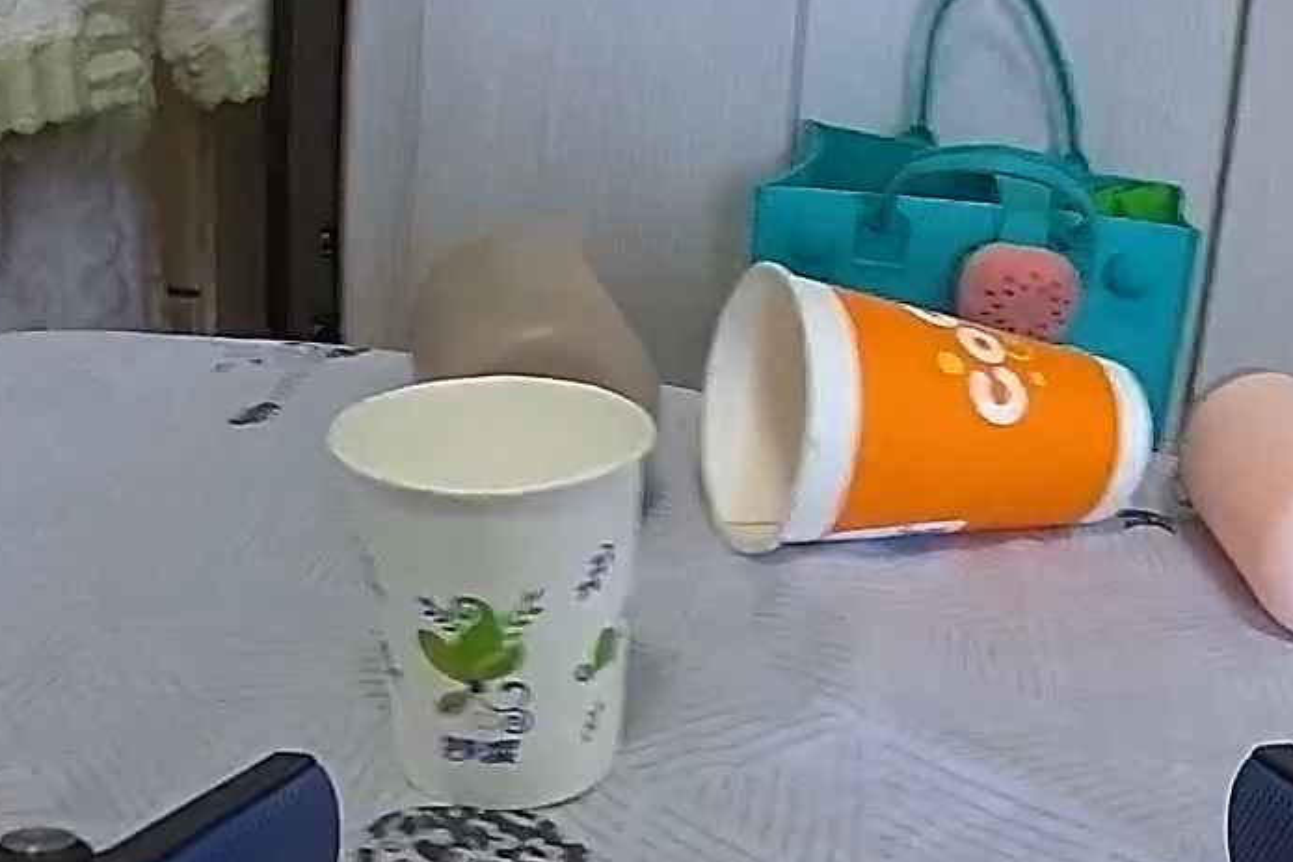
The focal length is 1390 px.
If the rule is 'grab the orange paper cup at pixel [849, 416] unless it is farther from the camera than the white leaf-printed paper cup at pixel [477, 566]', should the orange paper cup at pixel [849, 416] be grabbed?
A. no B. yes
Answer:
A.
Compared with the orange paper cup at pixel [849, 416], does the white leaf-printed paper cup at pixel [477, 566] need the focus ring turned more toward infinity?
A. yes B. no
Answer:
B.
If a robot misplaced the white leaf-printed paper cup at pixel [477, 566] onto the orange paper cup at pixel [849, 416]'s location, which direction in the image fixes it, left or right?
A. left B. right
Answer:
A.
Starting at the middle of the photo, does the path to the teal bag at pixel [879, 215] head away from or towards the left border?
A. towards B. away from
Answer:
B.
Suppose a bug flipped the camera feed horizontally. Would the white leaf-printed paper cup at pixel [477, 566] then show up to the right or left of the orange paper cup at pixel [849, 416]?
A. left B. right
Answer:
B.
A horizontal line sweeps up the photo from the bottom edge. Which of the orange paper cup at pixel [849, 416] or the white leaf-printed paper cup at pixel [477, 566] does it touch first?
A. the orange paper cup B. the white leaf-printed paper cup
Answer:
B.
